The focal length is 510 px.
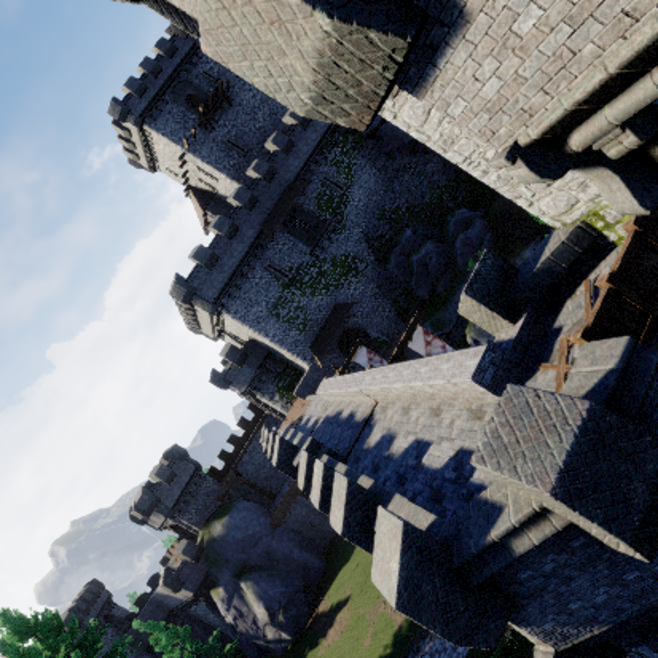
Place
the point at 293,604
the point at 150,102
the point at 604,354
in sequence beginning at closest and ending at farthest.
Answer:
the point at 604,354 < the point at 293,604 < the point at 150,102

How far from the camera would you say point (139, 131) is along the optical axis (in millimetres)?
48115

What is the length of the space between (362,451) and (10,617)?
28.5 meters

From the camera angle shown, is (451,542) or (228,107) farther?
(228,107)

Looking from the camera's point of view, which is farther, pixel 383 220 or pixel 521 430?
pixel 383 220

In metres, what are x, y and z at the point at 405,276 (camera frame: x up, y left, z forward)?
(4.31, -6.11, 41.88)

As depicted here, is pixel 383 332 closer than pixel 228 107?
Yes

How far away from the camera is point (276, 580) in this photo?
4405 centimetres

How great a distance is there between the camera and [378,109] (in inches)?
189

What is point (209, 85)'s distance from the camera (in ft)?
161

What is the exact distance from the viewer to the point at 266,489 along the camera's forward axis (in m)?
54.0

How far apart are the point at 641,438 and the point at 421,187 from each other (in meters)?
41.0

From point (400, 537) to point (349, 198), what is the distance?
3884cm

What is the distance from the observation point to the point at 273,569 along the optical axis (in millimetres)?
44803

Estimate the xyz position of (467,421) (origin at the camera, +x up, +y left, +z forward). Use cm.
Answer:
(-233, -347, 1317)

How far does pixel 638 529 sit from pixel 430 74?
6009 mm

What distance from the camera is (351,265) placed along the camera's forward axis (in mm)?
43494

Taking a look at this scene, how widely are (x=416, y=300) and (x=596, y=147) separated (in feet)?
128

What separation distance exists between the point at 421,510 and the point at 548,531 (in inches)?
127

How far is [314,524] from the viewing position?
47660mm

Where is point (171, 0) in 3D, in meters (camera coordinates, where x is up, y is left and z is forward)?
(7.27, 3.52, 10.97)

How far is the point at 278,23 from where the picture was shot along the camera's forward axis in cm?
402

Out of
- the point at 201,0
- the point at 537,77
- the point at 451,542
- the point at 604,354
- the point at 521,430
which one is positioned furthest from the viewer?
the point at 451,542
